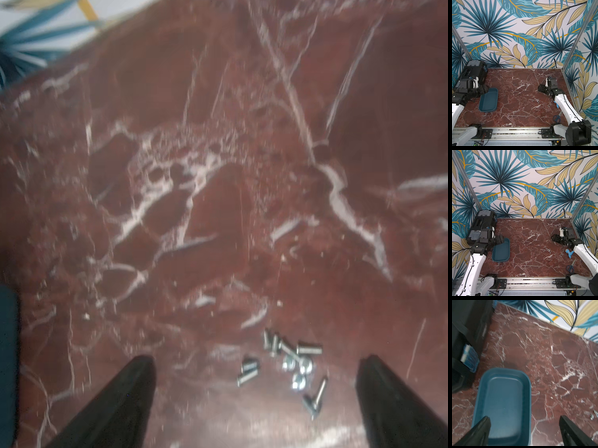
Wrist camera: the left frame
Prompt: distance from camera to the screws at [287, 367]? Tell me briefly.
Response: Estimated at 24.4 cm.

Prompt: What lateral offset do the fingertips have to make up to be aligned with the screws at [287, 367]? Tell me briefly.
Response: Roughly 2.9 cm right for the screws at [287, 367].

